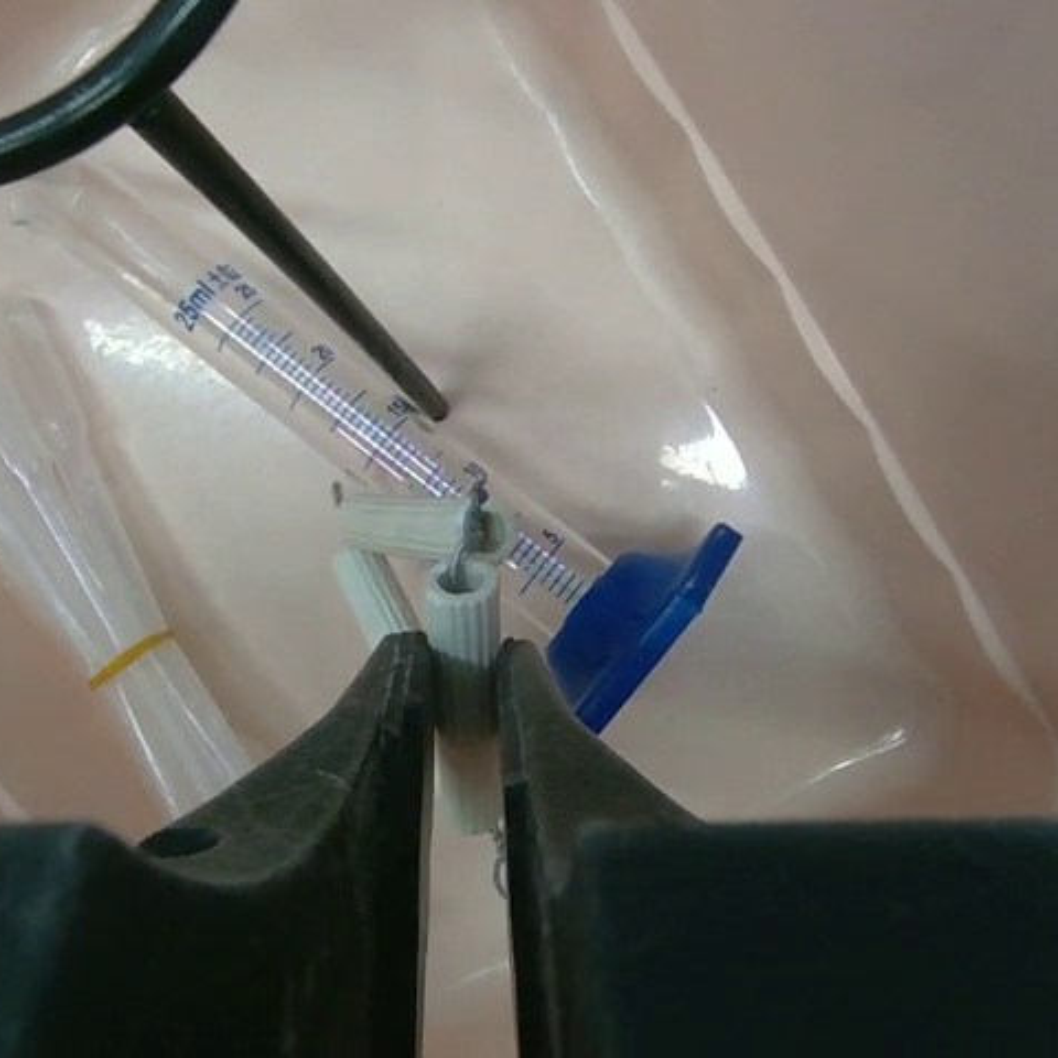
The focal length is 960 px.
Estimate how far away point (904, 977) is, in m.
0.03
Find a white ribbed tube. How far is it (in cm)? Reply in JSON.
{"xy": [459, 605], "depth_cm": 13.2}
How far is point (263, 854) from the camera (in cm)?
6.8
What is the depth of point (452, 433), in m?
0.21
